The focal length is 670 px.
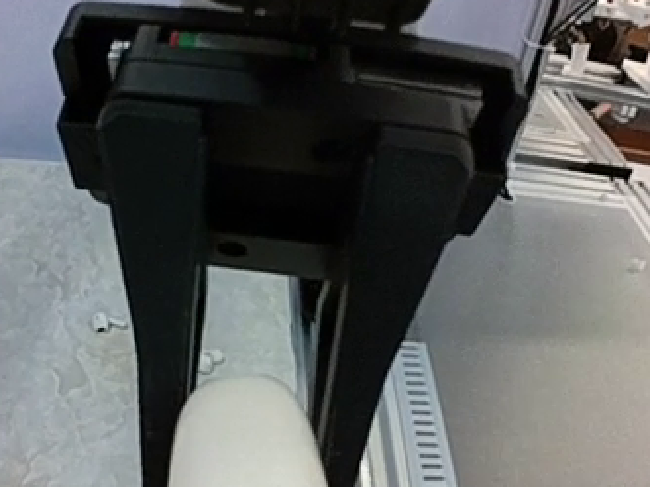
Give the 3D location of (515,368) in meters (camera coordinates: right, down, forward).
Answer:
(0.187, 0.120, 0.629)

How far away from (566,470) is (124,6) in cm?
54.2

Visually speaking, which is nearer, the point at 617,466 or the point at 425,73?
the point at 425,73

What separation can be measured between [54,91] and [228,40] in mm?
740

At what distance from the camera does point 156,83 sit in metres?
0.120

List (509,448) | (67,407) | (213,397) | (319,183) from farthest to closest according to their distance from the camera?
(509,448) > (67,407) > (319,183) > (213,397)

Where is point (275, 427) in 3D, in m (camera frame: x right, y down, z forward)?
(-0.007, 0.027, 0.094)

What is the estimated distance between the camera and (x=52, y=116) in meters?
0.801

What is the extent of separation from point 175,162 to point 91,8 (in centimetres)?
4.3

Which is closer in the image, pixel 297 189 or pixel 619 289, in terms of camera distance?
pixel 297 189

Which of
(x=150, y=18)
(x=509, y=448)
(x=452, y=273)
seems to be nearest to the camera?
(x=150, y=18)

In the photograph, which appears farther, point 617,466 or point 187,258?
point 617,466

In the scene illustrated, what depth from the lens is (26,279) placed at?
60.9cm

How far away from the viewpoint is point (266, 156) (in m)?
0.132

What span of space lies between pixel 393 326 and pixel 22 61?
77.3cm

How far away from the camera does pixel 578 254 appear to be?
80.0 centimetres

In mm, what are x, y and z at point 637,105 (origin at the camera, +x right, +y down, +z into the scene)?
(641, -278, 1250)

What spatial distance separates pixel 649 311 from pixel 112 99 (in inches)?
29.82

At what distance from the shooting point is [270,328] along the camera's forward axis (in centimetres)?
61.7

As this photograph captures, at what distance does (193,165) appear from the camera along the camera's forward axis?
0.117m

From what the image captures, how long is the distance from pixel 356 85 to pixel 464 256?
645 millimetres

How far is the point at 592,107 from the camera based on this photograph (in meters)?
1.251

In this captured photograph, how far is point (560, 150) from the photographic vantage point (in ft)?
3.320
